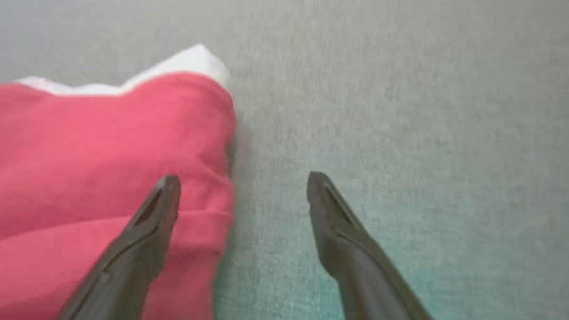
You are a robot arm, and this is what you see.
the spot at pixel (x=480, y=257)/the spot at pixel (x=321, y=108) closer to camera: The spot at pixel (x=480, y=257).
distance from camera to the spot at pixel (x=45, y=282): 8.4 centimeters.
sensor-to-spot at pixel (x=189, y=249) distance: 10.3 centimeters.
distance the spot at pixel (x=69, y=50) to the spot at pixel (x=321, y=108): 19.9 centimeters.
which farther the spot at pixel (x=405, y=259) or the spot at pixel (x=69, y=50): The spot at pixel (x=69, y=50).
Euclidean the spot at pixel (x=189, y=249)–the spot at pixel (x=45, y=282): 4.4 centimeters.
